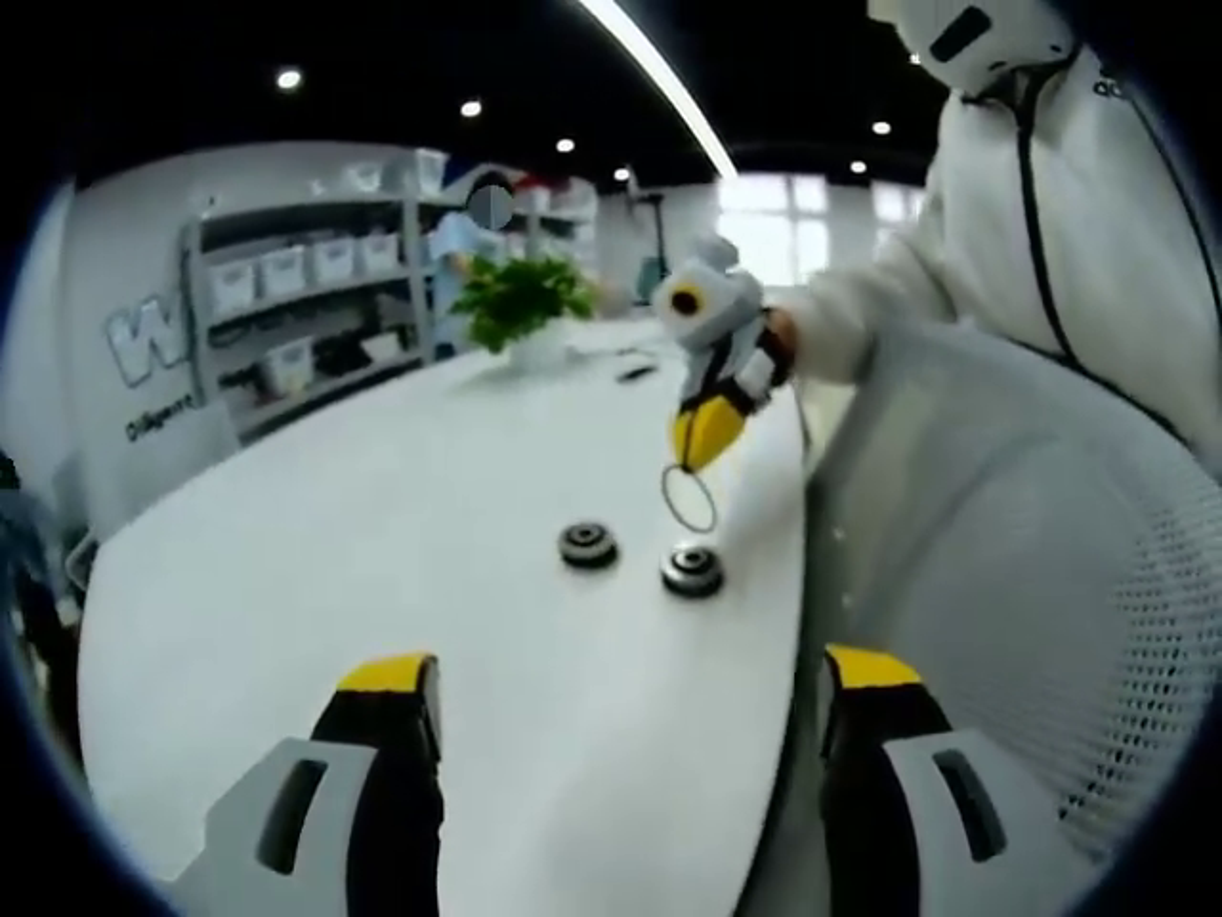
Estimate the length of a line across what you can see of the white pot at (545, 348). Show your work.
Real size ≈ 14.4 cm
Opposite edges: (514, 366), (566, 337)
Apparent size = sqrt((566 - 514)^2 + (366 - 337)^2) = 60 px
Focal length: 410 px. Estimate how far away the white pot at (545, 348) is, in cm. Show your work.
Distance = focal length * real size / apparent size = 410 * 14.4 / 60 = 98.4 cm
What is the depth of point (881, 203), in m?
3.311
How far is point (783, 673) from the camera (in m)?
0.190
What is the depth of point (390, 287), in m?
2.330
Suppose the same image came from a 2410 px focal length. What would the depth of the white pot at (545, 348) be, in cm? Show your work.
Distance = focal length * real size / apparent size = 2410 * 14.4 / 60 = 578.4 cm
